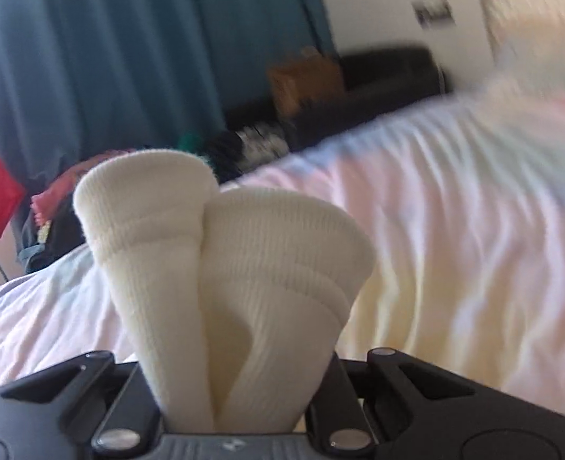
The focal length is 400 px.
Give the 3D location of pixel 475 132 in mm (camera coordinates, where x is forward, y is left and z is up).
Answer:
(593, -326, 161)

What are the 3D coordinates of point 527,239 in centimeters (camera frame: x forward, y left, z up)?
(33.9, -24.5, -0.8)

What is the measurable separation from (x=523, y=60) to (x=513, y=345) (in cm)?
78.6

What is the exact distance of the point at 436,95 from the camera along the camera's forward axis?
1.215 meters

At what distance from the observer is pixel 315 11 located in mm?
1652

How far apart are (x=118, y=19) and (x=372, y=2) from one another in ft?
3.359

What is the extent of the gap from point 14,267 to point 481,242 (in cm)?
149.2

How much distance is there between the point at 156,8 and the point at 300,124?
0.860m

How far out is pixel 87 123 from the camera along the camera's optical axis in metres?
1.355

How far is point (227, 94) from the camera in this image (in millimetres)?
1583

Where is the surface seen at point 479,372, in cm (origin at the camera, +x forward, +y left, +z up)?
(23.7, -13.8, -9.6)

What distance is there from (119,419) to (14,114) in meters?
1.550

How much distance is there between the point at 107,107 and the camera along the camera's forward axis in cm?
137.8

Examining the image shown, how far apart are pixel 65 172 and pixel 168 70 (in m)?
0.567

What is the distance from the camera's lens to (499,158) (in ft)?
1.634

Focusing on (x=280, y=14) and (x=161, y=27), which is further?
(x=280, y=14)

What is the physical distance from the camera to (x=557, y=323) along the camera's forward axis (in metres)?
0.242

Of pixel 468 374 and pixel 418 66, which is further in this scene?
pixel 418 66

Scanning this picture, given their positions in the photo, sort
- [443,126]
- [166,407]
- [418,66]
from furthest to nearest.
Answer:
[418,66], [443,126], [166,407]

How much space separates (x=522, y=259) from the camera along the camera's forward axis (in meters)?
0.318

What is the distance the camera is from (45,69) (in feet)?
3.944

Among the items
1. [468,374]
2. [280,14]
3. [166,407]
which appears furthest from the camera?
[280,14]

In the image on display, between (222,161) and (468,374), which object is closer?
(468,374)
